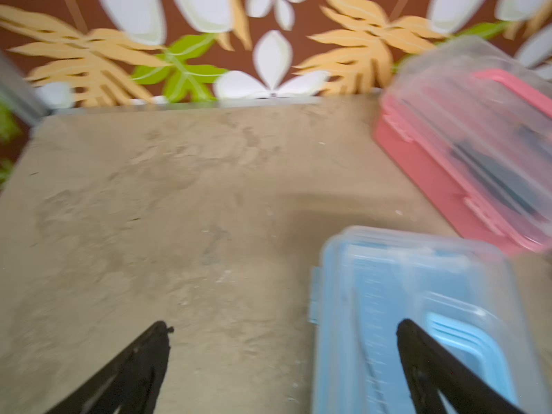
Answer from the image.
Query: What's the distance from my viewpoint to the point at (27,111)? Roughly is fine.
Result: 48 cm
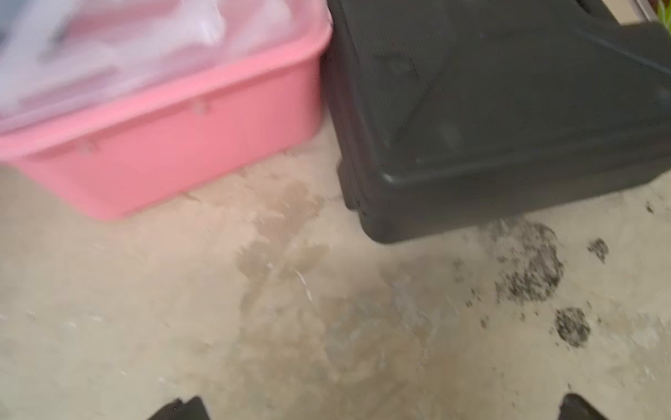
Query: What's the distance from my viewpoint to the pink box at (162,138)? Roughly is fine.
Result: 18 cm
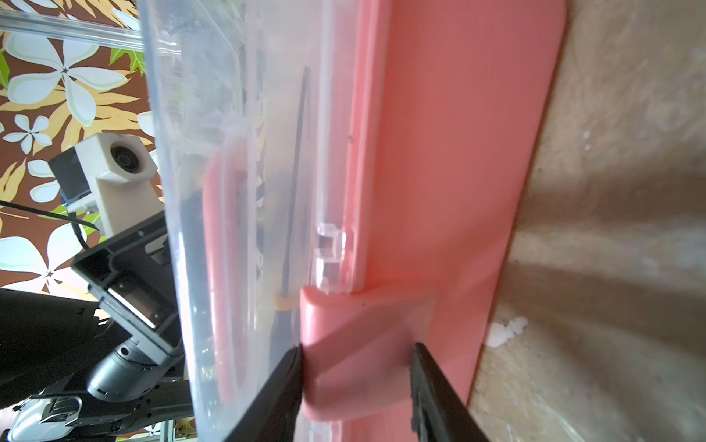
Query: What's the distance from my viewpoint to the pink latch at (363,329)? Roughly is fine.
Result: 8 cm
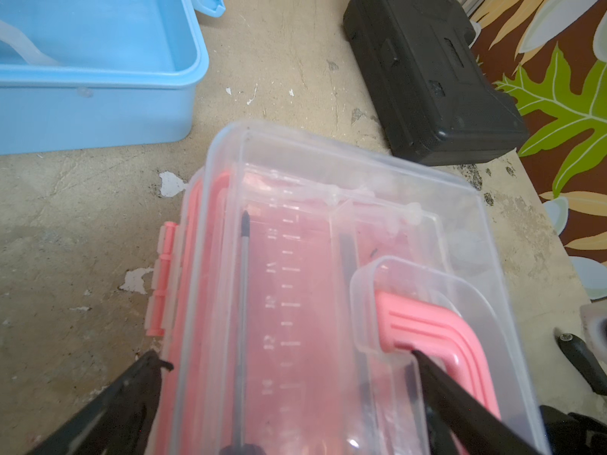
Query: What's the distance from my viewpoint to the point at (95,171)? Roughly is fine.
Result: 17 cm
